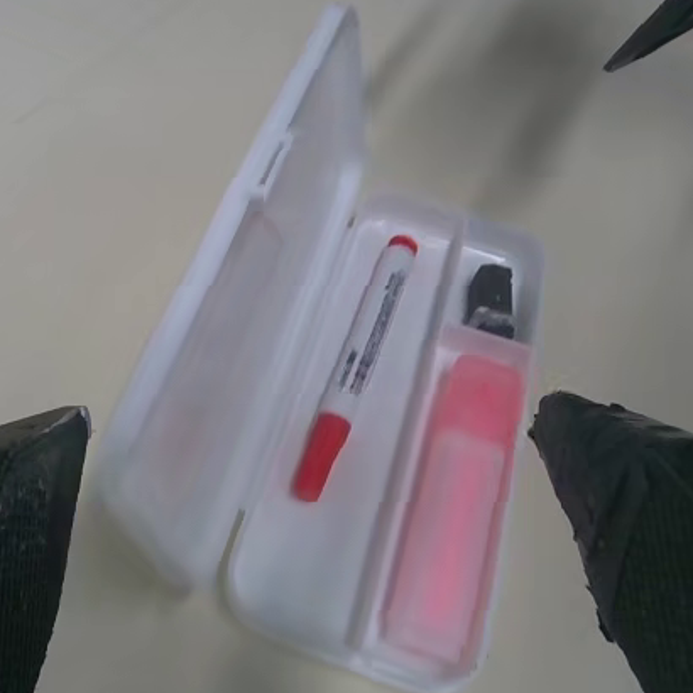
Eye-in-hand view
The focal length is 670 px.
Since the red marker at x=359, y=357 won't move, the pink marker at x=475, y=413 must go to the left in the image to meet it.
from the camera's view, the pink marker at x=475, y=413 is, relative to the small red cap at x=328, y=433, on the right.
